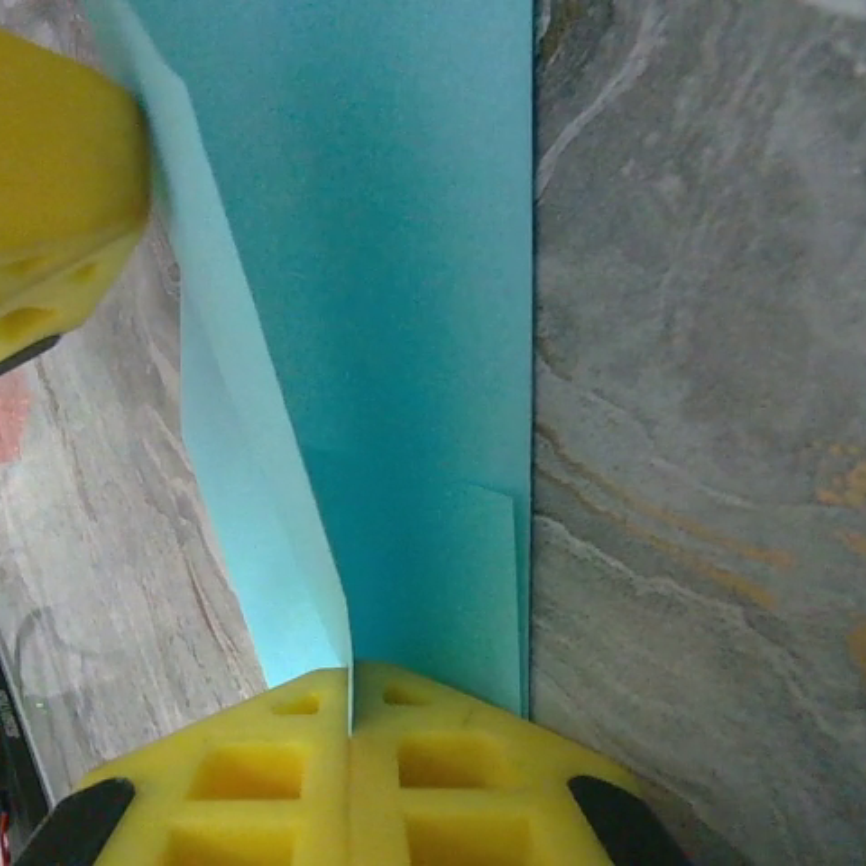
the paper at pixel <396, 307> above/below tool axis (wrist cam):
Up by 1.9 in
the paper at pixel <396, 307> horizontal offset from tool tip:
Right by 0.2 in
camera range to the paper at pixel <396, 307>:
3.4 in
